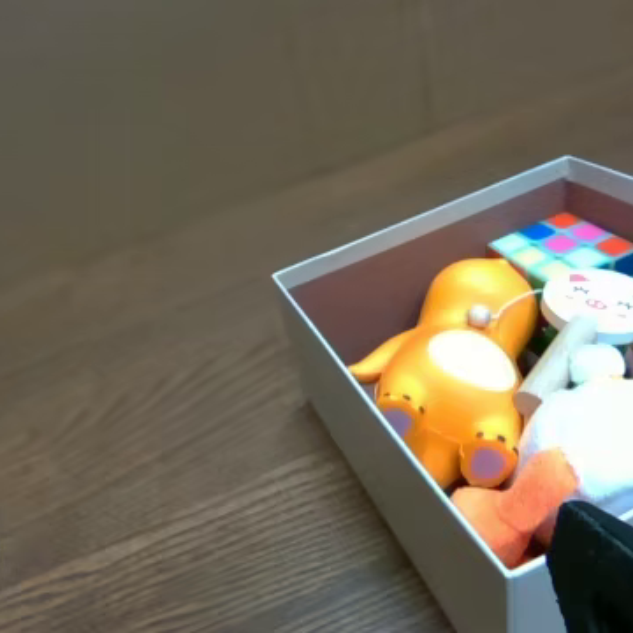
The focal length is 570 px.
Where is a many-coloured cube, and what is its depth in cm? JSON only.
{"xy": [558, 245], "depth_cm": 31.9}
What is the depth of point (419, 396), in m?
0.242
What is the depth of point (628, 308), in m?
0.263
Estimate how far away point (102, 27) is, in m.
0.484
